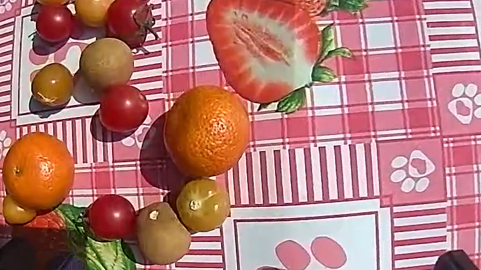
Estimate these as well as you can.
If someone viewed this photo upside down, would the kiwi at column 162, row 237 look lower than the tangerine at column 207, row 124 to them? No.
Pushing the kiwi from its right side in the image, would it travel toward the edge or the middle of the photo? The edge.
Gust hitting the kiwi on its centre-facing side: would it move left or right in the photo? Left.
